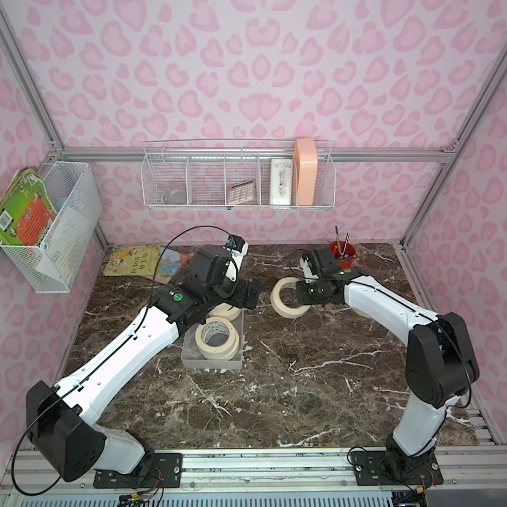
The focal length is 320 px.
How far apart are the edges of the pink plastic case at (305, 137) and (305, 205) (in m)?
0.18
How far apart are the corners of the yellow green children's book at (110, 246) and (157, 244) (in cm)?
18.7
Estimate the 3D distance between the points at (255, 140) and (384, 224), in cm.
61.1
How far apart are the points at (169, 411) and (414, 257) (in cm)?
105.2
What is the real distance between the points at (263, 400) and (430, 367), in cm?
48.3
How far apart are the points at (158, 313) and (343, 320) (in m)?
0.69
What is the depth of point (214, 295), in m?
0.60
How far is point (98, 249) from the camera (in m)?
1.25
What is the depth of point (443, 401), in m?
0.50
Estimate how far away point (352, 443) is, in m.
0.79
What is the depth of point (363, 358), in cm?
93.6
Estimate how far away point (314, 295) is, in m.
0.81
